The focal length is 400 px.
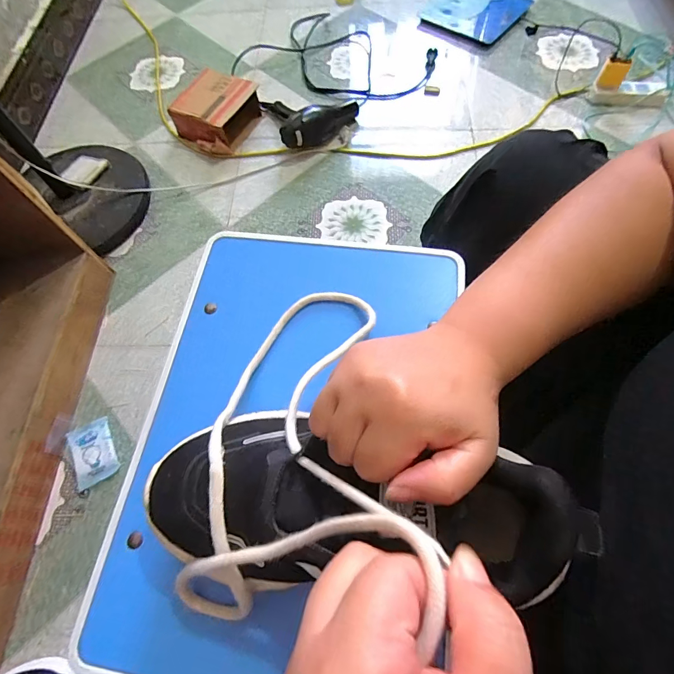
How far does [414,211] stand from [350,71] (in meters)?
0.598

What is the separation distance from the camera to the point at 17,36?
111.0 cm

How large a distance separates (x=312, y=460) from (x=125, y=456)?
0.668 m

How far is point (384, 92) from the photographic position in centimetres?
116.8

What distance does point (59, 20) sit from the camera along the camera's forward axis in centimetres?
125.2

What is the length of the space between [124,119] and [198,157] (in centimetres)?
31.3

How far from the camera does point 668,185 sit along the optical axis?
0.241 metres

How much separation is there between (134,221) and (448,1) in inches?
47.35

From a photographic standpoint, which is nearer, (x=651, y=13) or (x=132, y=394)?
(x=132, y=394)

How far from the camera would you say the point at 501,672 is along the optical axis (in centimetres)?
10.7

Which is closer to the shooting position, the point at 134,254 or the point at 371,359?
the point at 371,359

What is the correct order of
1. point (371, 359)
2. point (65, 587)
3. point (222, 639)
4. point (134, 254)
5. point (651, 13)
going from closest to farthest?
point (371, 359)
point (222, 639)
point (65, 587)
point (134, 254)
point (651, 13)

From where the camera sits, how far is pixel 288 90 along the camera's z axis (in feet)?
3.784

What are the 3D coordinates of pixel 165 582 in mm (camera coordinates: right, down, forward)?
(-114, 163, 262)

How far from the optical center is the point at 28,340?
29.45 inches

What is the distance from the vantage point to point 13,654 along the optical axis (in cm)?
61.9

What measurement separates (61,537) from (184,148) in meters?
0.946

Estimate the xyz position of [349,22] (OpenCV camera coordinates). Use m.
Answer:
(0.039, -1.022, 1.287)

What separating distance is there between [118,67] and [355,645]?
1646mm

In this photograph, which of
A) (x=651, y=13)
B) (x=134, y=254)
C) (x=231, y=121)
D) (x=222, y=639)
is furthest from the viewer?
(x=651, y=13)

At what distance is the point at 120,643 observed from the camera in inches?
9.74

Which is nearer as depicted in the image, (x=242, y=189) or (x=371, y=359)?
(x=371, y=359)

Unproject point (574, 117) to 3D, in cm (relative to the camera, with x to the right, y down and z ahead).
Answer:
(61.7, -57.1, 102.8)
